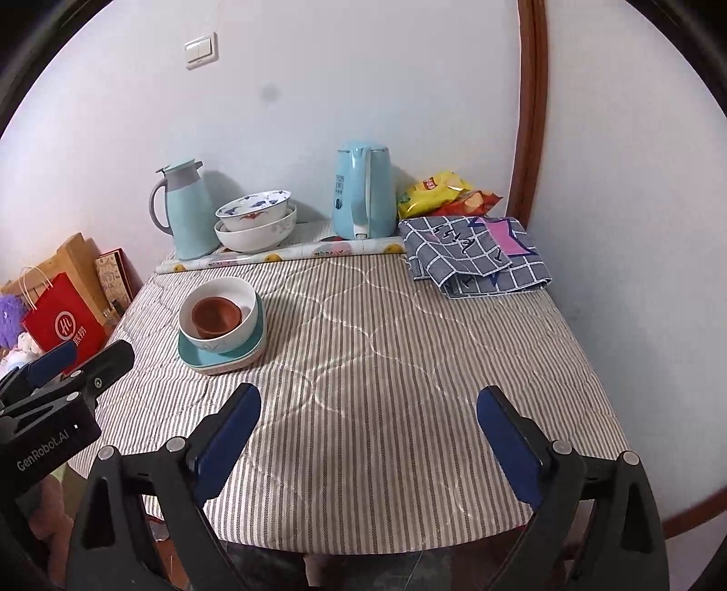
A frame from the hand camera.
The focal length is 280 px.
the surface at (467, 341) or the surface at (357, 182) nearer to camera
The surface at (467, 341) is nearer the lens.
Tell me how far into the scene the surface at (451, 147) sits, measured from the camera.
It's roughly 59.9 cm from the lens.
So which is further, the surface at (484, 497) or the surface at (339, 163)?
The surface at (339, 163), I'd say.
